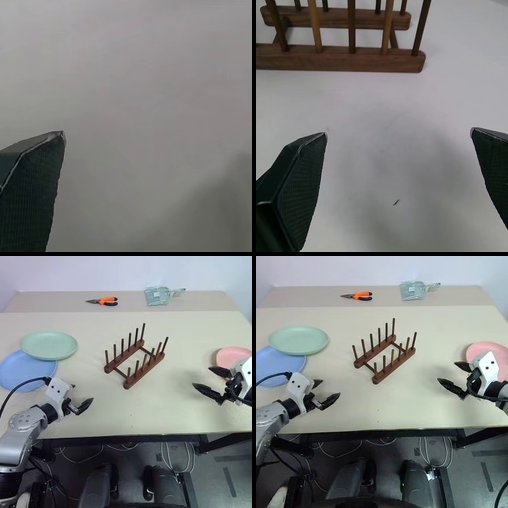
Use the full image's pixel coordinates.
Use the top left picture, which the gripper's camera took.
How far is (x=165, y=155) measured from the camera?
0.12m

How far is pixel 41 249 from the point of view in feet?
0.27

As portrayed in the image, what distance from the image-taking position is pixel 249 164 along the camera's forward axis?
117 millimetres

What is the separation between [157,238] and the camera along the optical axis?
0.352 feet

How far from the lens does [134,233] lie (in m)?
0.11

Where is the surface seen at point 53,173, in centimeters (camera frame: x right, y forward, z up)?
(-1.9, 9.2, -1.2)

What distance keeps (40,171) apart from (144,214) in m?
0.04

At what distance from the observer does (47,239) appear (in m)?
0.09

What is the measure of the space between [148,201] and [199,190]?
0.058 feet

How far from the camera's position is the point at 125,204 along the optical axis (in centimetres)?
11.3

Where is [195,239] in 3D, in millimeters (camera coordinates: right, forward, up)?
(22, 106, -36)

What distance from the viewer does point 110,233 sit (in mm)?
108

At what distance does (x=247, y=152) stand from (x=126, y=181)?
0.145ft

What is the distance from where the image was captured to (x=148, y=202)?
11.4cm

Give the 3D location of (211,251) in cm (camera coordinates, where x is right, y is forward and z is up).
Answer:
(2.7, 10.4, -3.9)
